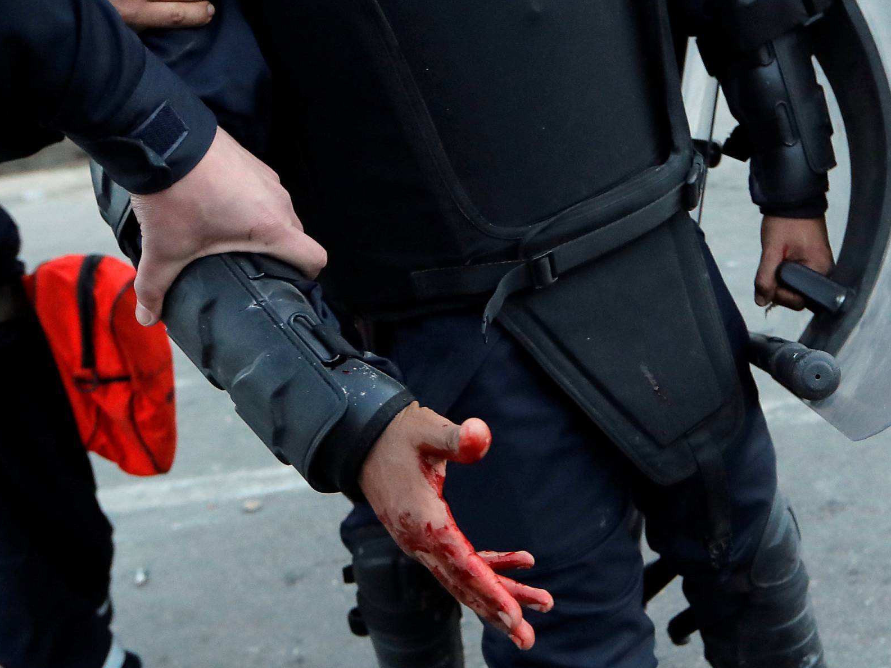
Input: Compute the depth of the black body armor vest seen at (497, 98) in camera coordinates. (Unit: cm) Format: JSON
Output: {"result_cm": 161.5}
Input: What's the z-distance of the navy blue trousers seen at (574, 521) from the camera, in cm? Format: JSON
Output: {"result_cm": 173.2}
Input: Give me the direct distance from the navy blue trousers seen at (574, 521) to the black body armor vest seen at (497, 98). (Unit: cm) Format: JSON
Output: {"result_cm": 45.3}
